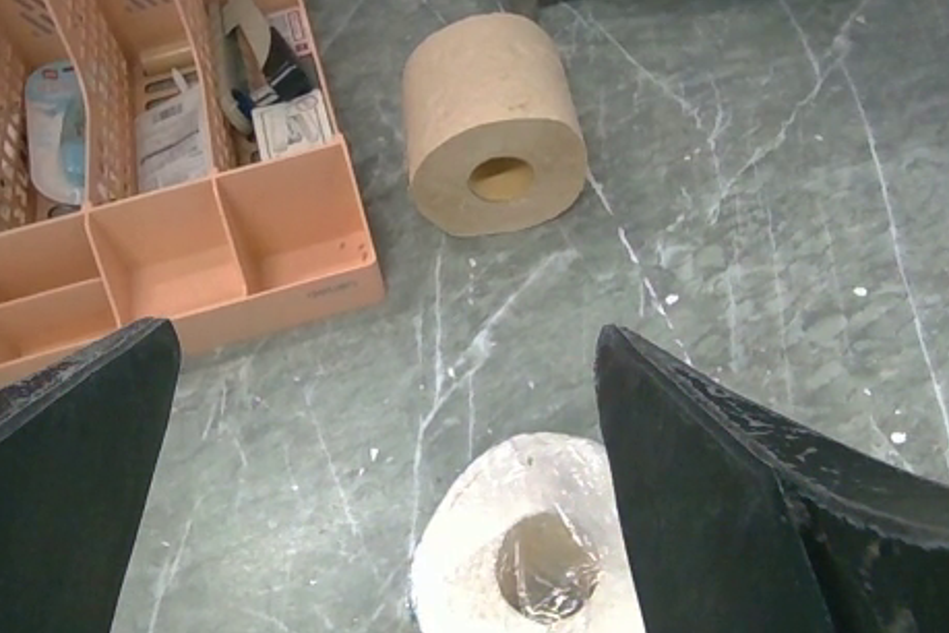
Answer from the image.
- depth of the blue-wrapped roll at x=538, y=603: 30.5 centimeters.
- the blue-wrapped roll at x=538, y=603 sideways distance from gripper: Right by 4.5 centimeters.
